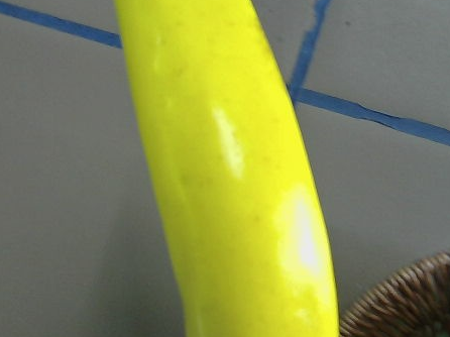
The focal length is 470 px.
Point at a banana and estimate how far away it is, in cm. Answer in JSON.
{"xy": [232, 182], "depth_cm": 11.1}
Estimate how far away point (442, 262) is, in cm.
26.9
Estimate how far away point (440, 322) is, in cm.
26.8
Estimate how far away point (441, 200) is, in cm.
30.2
